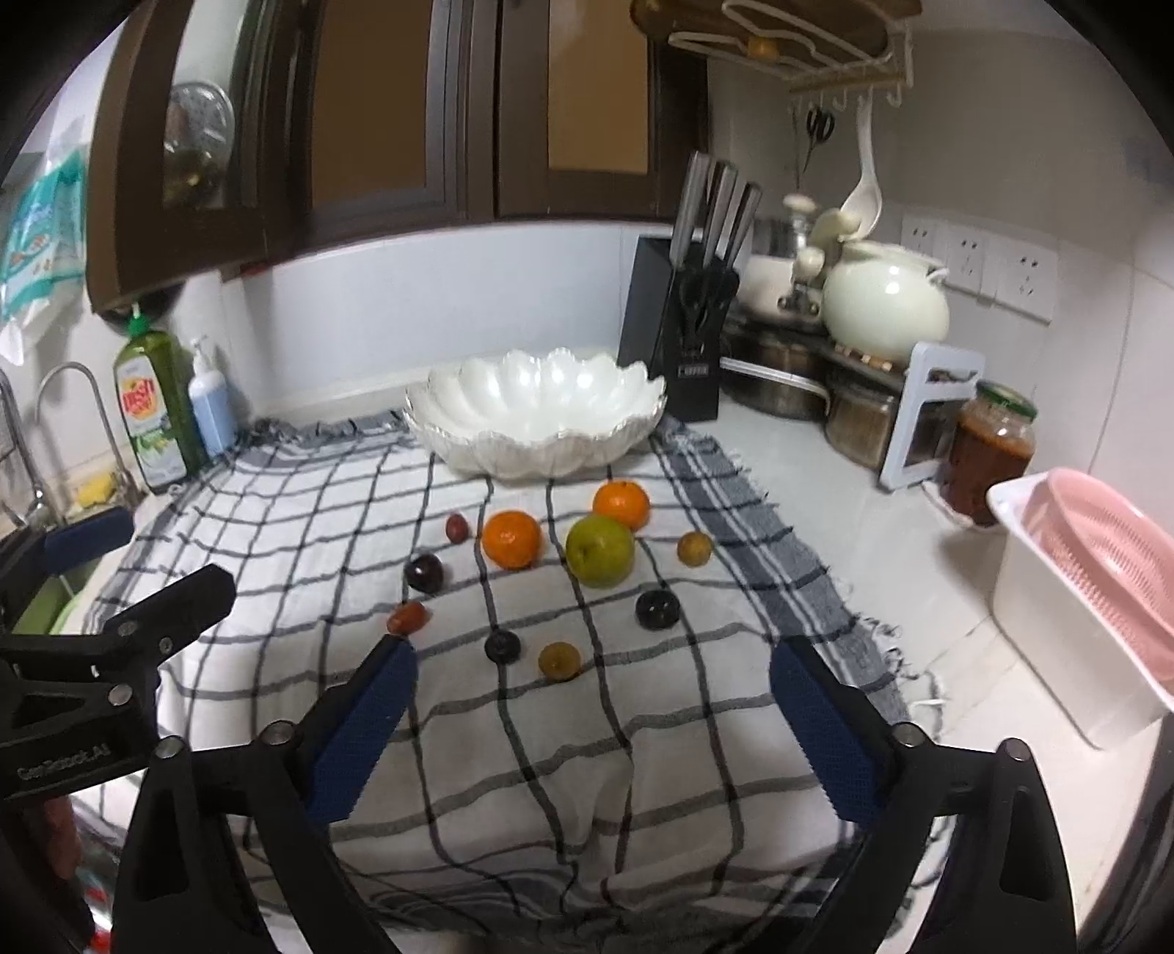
Would the green apple at pixel (601, 548) lead if the knife block at pixel (666, 299) and the green apple at pixel (601, 548) got reeled in toward the camera together? -> yes
Would the jar at pixel (980, 439) have to move leftward in the image to sit directly above or below the knife block at pixel (666, 299)? -> yes
Placing a thin print of this photo face down on a lightbox and looking down through the paper, which side would the jar at pixel (980, 439) appear on: right or left? -> left
In a nearest-first ordering of the green apple at pixel (601, 548) and the knife block at pixel (666, 299) by distance from the camera, would placing the knife block at pixel (666, 299) second be correct or wrong? -> correct
Which of the knife block at pixel (666, 299) or the green apple at pixel (601, 548) leaves more empty space between itself and the bottom of the image? -> the knife block
